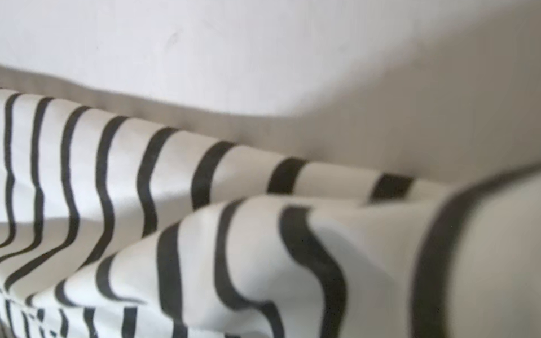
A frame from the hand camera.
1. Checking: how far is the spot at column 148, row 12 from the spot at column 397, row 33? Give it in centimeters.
It comes to 6.0 centimeters.
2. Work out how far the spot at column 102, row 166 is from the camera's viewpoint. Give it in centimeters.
About 10.0 centimeters.
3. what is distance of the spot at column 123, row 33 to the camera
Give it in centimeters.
It's 10.0 centimeters away.
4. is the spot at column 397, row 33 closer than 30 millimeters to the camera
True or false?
false
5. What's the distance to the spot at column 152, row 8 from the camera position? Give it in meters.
0.093 meters.
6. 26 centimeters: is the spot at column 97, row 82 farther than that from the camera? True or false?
false
